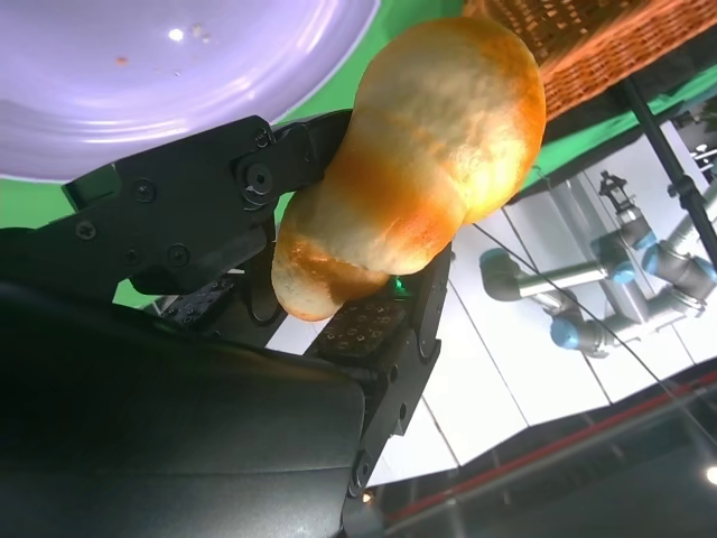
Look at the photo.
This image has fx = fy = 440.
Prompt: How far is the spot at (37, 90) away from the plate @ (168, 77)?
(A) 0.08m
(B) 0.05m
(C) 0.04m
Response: B

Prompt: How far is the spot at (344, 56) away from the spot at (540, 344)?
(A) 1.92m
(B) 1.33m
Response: A

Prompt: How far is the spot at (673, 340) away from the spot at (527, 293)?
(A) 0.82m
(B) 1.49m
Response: A

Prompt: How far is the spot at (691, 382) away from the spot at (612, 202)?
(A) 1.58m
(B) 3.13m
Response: B

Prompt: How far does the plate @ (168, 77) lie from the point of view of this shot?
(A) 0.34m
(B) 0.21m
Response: B

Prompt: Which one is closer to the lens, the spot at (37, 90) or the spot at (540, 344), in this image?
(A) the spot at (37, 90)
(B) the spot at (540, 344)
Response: A

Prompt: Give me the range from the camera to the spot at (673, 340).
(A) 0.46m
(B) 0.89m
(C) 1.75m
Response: C

